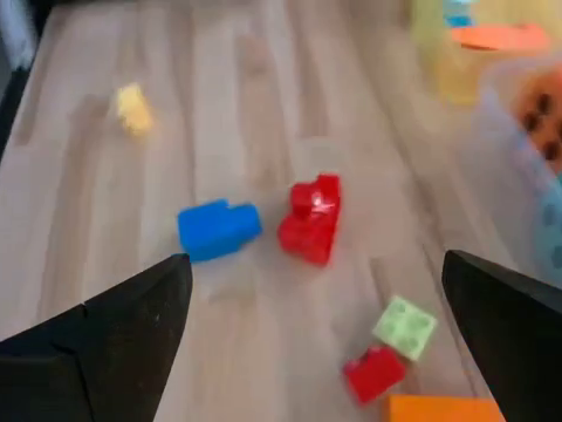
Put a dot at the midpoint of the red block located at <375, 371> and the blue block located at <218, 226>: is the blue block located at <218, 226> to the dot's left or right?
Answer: left
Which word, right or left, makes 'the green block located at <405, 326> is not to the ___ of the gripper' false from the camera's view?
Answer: right
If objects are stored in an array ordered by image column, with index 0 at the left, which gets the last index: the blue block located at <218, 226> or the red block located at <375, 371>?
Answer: the red block
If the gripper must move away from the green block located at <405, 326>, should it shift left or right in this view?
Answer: left
